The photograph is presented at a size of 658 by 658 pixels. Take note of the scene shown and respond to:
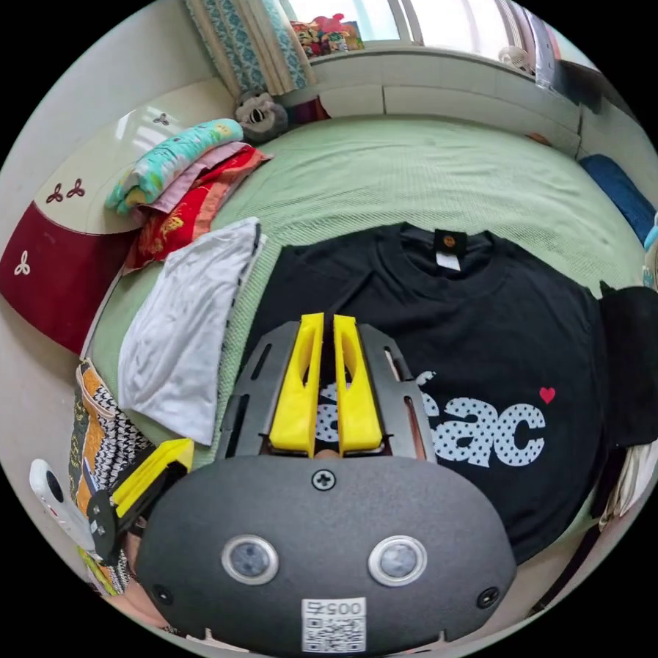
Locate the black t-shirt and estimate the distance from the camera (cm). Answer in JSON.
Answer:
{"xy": [491, 335], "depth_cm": 19.0}

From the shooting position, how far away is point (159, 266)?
45.5 cm

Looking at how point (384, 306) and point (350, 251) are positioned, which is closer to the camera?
point (384, 306)

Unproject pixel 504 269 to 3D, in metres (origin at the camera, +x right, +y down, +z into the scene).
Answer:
(0.242, -0.080, 0.213)

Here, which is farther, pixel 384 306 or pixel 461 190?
pixel 461 190

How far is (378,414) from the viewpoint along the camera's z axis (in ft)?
0.22

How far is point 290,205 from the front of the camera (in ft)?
1.29

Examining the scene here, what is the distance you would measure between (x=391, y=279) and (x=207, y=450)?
1.111 feet

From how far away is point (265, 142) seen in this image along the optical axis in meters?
0.78

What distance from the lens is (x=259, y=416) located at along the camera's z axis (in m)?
0.07

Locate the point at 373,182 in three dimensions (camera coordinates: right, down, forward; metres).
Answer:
(0.094, -0.308, 0.360)

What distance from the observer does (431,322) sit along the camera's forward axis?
0.22m

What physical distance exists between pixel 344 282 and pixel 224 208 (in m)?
0.49

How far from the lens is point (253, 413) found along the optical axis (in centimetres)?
6.7

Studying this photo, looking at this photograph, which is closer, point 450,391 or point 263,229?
point 450,391

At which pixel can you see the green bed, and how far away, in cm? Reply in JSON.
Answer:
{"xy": [417, 172], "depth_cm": 35.3}

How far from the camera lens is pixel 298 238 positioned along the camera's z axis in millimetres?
325

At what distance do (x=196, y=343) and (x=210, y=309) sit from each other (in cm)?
5.3

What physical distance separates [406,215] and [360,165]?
261mm
